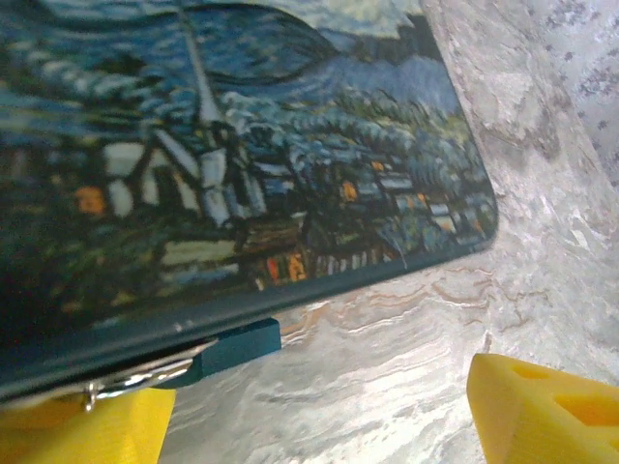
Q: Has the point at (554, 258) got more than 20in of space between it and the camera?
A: no
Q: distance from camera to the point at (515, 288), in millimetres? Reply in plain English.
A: Seen from the camera, the point at (515, 288) lies at a depth of 247mm.
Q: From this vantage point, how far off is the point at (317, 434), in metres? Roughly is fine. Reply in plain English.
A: The point at (317, 434) lies at roughly 0.13m from the camera.
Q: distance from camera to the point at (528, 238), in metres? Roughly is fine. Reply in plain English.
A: From the lens, the point at (528, 238) is about 0.29m away.
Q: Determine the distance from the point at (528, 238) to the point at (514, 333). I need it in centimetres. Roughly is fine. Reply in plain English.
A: The point at (528, 238) and the point at (514, 333) are 9cm apart.
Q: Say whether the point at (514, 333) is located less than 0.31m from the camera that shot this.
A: yes
